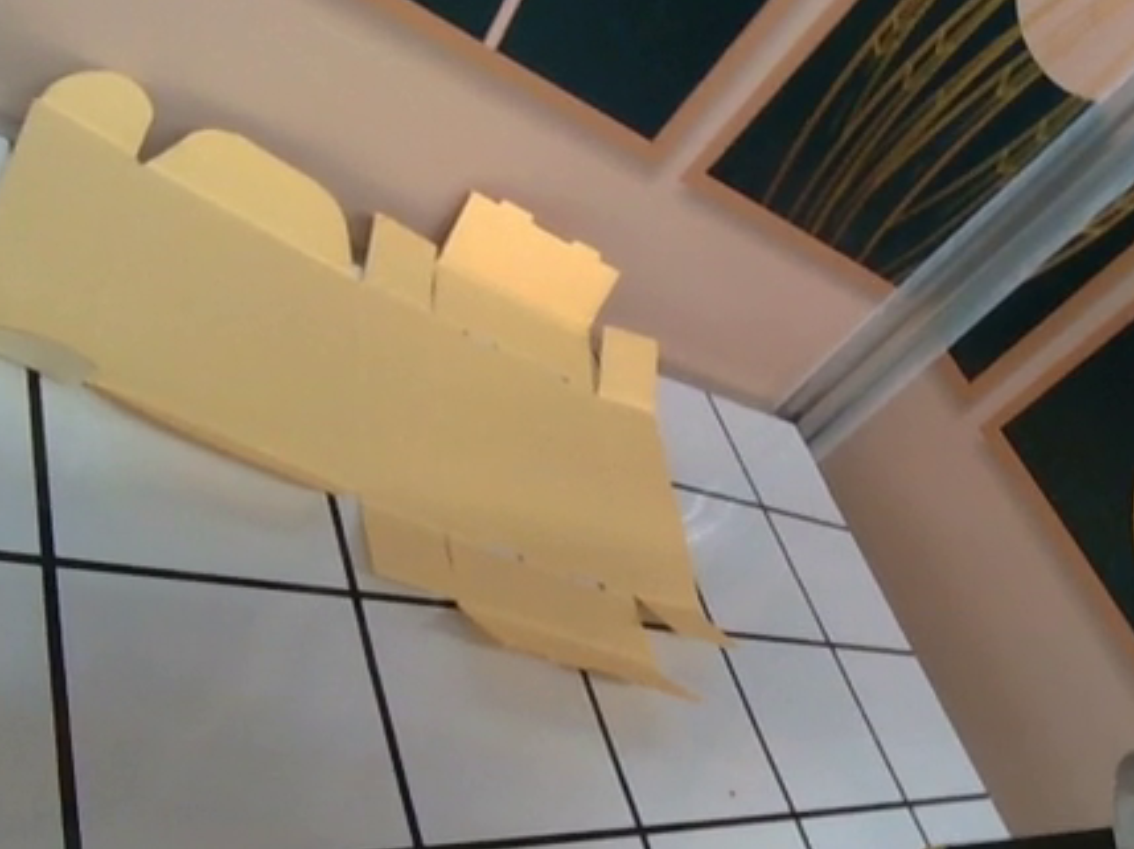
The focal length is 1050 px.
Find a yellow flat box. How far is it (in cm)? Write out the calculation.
Pixel: (331, 350)
Opposite edges: (14, 148), (680, 521)
Apparent size = √((680 - 14)² + (521 - 148)²) = 763 px
Physical size ≈ 32.1 cm
Depth = focal length × physical size / apparent size = 1050 × 32.1 / 763 = 44.2 cm
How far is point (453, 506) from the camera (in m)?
0.444
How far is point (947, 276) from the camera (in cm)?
74.0
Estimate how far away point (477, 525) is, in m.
0.448
